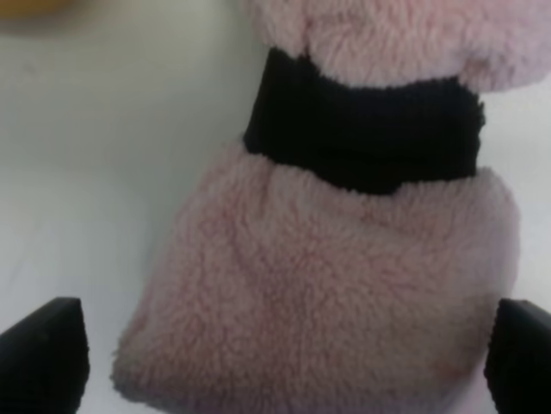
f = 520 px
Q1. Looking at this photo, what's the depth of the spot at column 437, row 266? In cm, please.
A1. The spot at column 437, row 266 has a depth from the camera of 11.4 centimetres.

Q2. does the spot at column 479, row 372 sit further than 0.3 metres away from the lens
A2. no

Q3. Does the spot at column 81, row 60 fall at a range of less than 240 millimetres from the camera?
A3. yes

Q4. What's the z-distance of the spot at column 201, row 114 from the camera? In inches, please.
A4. The z-distance from the camera to the spot at column 201, row 114 is 7.1 inches.

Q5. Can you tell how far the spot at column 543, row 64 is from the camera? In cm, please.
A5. The camera sees the spot at column 543, row 64 at a depth of 10.7 centimetres.

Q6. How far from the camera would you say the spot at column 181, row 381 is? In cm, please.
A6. Relative to the camera, the spot at column 181, row 381 sits at a depth of 11.1 centimetres.

